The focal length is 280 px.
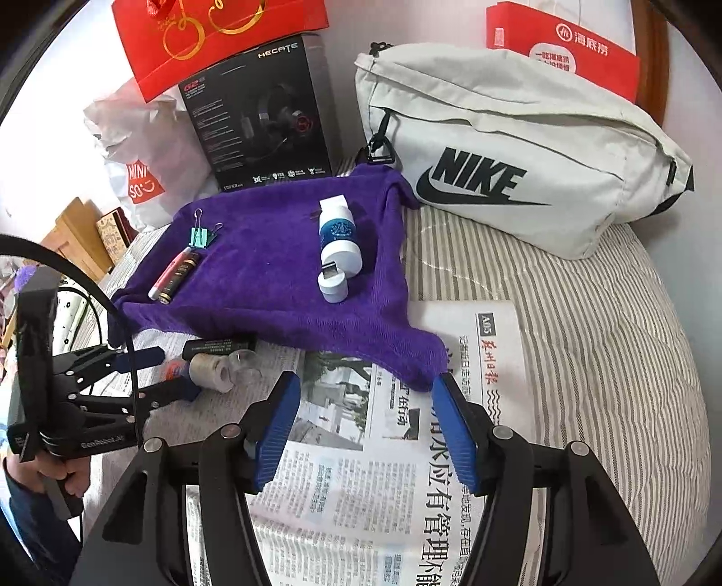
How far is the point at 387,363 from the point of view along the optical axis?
0.626ft

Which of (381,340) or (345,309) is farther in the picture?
(345,309)

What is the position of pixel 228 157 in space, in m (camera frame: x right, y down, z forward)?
(-0.225, -0.243, 0.362)

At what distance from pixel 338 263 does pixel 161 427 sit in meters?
0.228

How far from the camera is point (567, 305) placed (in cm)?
21.0

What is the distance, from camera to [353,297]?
0.788 feet

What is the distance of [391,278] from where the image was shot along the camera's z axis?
21.1 centimetres

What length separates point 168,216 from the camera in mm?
390

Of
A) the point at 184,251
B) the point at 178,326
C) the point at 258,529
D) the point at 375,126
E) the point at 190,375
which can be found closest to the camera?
the point at 258,529

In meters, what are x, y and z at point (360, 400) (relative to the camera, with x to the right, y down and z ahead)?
(-0.004, 0.068, 0.190)

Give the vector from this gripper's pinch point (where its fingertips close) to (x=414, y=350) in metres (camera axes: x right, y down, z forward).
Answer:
(0.029, -0.008, 0.045)

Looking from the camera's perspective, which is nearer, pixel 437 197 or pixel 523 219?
pixel 523 219

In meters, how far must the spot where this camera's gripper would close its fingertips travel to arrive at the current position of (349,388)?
0.073

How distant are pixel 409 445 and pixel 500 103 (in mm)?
318

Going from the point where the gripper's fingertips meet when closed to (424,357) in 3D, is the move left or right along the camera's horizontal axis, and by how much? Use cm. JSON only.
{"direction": "right", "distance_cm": 3.7}

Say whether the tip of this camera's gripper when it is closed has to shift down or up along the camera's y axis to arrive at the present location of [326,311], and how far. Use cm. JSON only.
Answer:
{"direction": "up", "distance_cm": 3.2}

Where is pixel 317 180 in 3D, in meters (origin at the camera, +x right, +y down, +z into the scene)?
(-0.062, -0.158, 0.319)

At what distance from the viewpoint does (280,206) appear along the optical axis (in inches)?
13.34

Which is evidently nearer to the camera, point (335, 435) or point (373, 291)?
point (335, 435)

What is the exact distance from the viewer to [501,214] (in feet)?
0.817

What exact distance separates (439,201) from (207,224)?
32.8 cm

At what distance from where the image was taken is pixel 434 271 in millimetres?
255

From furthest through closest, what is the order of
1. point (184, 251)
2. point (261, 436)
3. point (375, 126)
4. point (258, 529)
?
point (184, 251) > point (375, 126) > point (258, 529) > point (261, 436)

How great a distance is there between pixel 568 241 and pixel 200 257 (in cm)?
43.5

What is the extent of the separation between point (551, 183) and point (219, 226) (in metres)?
0.411

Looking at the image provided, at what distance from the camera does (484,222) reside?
0.273m

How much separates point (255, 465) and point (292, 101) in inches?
15.74
